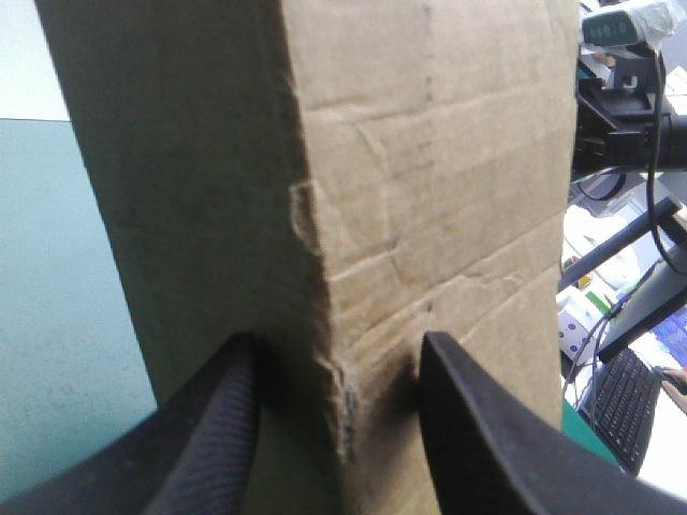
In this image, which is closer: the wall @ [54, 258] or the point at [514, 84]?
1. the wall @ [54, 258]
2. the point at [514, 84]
2
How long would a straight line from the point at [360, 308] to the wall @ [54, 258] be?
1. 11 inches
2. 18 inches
2
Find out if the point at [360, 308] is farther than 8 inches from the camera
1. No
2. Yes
1
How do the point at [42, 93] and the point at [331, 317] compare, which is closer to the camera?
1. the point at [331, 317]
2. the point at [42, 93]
1
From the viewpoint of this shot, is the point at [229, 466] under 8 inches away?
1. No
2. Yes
2
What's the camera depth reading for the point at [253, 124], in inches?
4 inches
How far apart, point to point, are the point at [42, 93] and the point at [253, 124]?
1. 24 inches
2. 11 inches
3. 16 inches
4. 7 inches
1
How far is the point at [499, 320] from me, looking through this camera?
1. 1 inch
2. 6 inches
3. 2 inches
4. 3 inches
2
